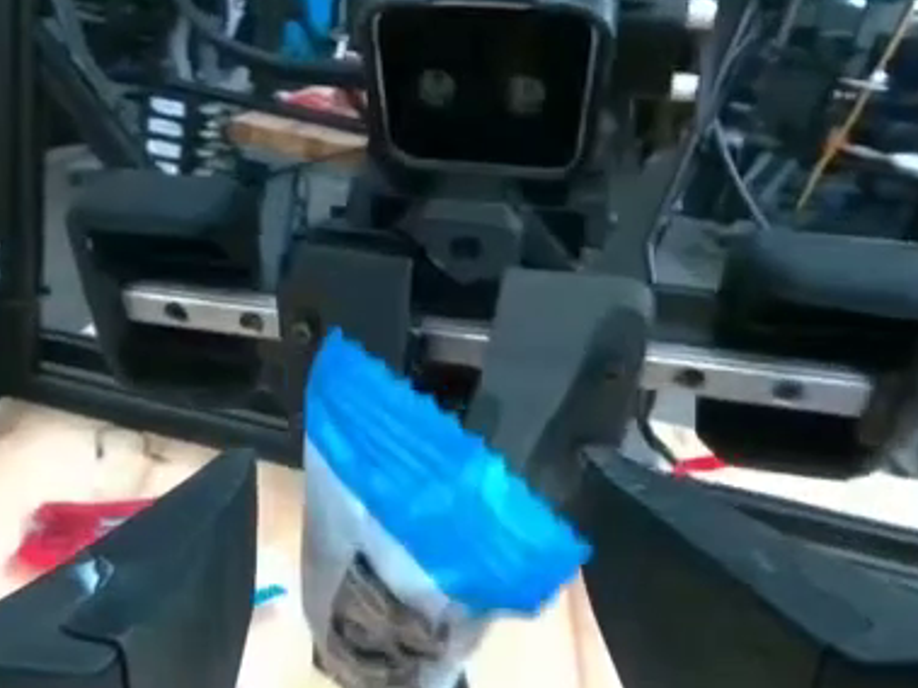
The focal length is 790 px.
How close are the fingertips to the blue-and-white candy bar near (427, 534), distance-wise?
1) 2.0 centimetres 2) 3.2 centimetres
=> 1
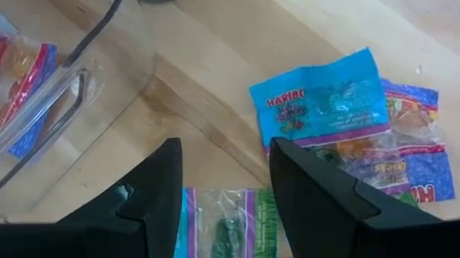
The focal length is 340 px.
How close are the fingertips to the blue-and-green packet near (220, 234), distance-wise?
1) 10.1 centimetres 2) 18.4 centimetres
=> 1
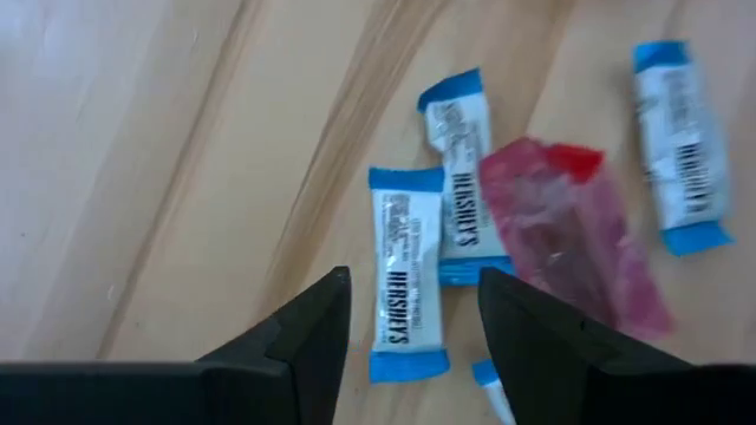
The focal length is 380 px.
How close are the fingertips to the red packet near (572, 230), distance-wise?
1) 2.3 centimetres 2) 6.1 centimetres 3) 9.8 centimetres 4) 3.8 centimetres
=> 3
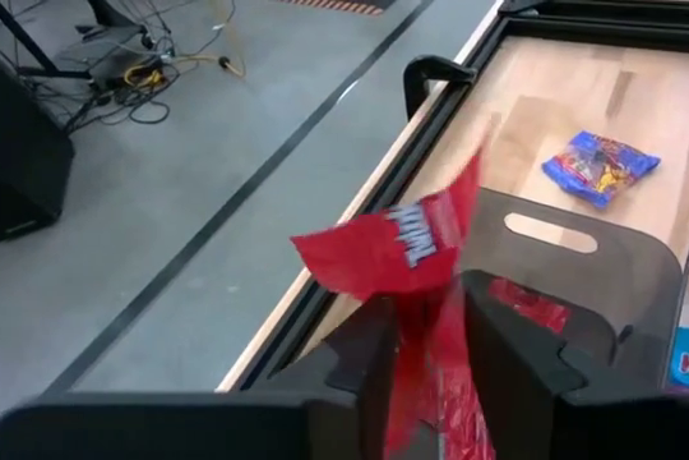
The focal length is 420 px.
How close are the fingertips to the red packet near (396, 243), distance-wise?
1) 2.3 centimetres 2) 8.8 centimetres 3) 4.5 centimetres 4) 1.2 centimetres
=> 1
